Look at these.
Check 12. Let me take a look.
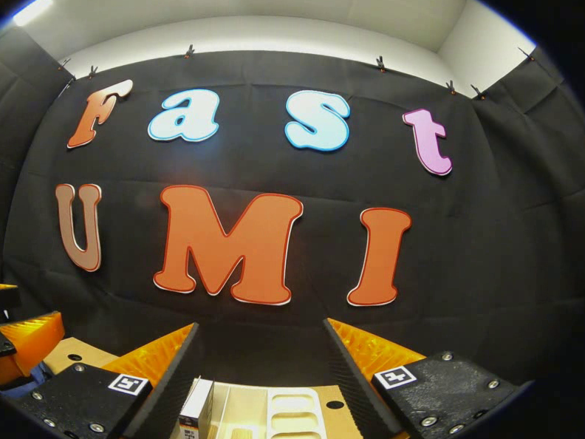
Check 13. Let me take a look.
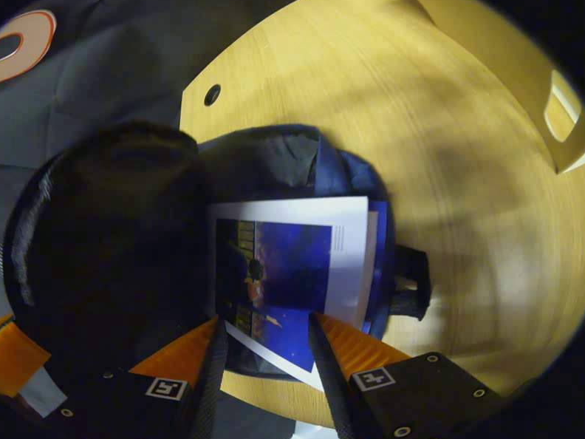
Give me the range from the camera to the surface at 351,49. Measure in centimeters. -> 22.0 cm
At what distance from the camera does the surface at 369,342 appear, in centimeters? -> 10.2 cm
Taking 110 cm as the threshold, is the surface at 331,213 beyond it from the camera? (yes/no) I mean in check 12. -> No
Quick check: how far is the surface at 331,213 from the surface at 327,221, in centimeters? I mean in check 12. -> 2.5 cm
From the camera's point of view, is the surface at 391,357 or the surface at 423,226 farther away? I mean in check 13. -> The surface at 423,226
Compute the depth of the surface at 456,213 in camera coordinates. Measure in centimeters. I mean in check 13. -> 17.0 cm
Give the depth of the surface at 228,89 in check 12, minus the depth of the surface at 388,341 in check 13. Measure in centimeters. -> 45.3 cm
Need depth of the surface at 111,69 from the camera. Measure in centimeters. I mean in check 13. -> 29.7 cm
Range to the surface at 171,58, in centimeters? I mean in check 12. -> 62.9 cm
